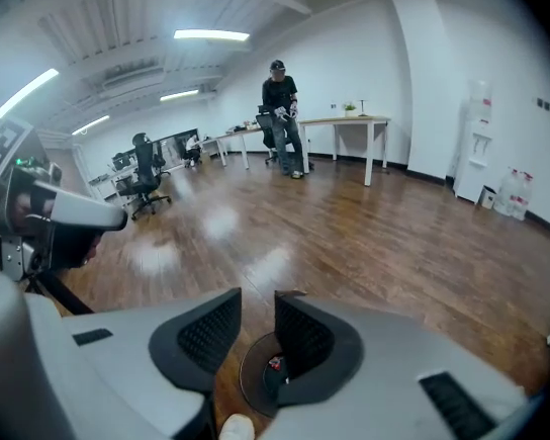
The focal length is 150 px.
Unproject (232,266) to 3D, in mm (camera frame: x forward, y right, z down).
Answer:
(952, -274, 305)

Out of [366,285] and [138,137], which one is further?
[138,137]

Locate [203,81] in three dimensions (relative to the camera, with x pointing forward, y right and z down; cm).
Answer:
(412.8, -247.0, -517.7)

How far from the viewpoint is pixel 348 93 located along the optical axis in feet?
6.467

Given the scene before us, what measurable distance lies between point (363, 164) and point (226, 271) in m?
2.613

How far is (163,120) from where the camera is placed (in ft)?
14.575

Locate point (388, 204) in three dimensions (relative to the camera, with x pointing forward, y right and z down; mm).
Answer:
(1298, 1064, -135)

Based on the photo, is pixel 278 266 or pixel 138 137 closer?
pixel 278 266

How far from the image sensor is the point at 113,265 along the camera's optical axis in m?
1.009

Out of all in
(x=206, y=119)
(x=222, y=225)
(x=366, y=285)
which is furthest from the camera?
(x=206, y=119)

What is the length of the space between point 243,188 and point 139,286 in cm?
170.9

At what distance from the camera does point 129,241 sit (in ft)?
4.422

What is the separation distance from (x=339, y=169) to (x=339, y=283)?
1989 millimetres

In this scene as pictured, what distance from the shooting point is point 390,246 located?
907 millimetres

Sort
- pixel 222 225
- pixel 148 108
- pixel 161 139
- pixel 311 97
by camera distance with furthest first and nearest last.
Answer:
pixel 161 139, pixel 148 108, pixel 311 97, pixel 222 225

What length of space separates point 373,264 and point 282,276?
536mm

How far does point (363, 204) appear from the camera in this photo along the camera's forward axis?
135.3cm

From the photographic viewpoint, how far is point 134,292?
2.547 ft

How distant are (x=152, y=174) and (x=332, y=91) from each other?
3.206 m

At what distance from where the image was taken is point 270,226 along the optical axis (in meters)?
1.278

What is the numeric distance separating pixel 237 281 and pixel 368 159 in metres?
1.759

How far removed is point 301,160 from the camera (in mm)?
2287

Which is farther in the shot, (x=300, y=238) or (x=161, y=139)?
(x=161, y=139)
